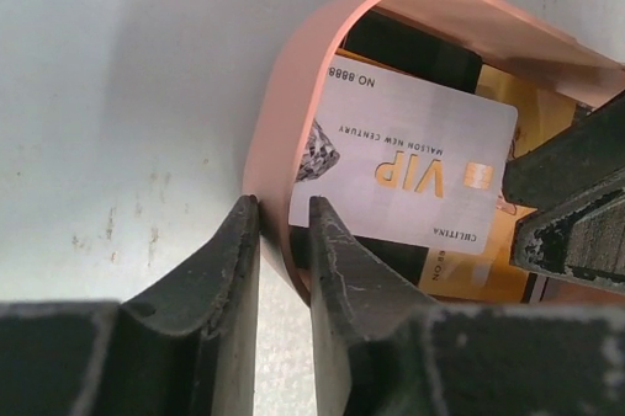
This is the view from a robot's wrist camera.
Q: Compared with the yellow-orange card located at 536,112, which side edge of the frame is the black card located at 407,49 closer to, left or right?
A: left
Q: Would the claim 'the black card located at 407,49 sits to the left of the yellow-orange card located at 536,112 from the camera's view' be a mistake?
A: no
